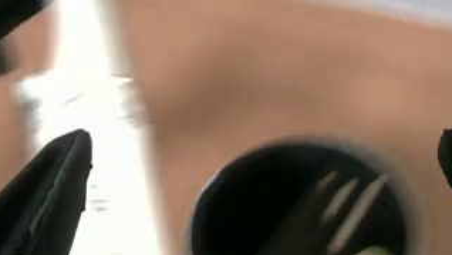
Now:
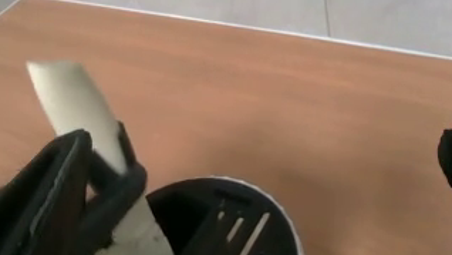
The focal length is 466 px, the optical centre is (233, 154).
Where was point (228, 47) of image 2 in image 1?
[304, 19]
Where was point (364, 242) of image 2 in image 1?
[442, 226]
